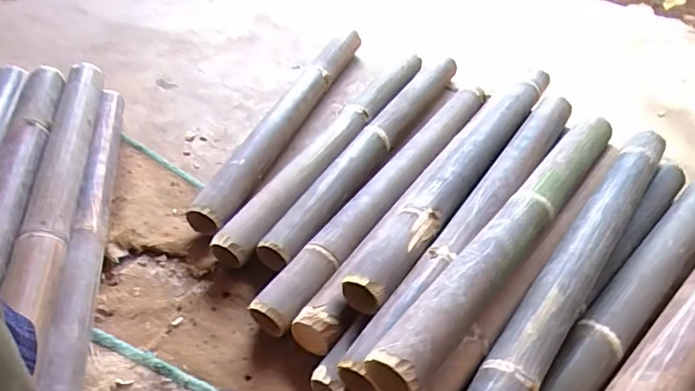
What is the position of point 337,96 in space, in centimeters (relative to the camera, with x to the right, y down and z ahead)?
(-2.1, -21.8, 110.6)

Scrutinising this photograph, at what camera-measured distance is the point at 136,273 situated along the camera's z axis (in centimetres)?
73.0

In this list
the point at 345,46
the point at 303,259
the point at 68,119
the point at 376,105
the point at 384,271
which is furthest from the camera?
the point at 345,46

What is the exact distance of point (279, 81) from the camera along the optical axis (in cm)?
111.4

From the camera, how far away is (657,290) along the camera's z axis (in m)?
0.68

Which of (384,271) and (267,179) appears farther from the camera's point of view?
(267,179)

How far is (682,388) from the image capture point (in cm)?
55.6

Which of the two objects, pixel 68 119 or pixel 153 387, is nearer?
pixel 153 387

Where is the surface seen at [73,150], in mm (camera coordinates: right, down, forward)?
(-417, -68, 760)

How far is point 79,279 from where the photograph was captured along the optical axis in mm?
660

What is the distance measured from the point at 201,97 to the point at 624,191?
2.707 feet

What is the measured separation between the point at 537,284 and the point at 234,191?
0.46 meters

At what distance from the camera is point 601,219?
67.9 cm

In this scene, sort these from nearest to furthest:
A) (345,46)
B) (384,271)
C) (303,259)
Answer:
(384,271)
(303,259)
(345,46)

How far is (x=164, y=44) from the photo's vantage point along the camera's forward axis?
1.21m

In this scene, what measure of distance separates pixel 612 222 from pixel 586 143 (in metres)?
0.18

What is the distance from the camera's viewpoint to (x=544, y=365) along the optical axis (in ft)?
1.75

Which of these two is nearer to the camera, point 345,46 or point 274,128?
point 274,128

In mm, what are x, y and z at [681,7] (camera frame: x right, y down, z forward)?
(1342, -756, 2007)

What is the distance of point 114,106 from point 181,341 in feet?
1.62

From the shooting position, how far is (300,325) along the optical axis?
2.056 ft

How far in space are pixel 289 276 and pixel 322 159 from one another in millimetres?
246

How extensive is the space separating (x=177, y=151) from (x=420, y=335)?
628 millimetres
